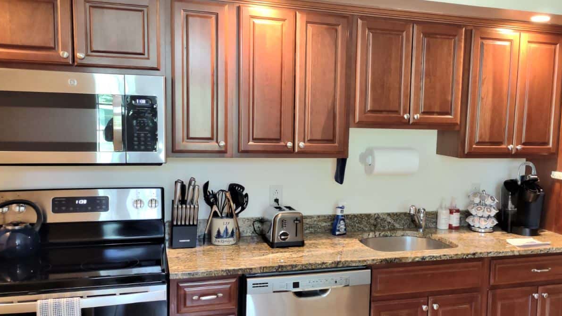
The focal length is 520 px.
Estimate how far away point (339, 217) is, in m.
2.967
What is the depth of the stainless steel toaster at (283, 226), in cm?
265.4
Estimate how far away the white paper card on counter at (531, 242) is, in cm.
288.9
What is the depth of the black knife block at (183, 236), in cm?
255.7
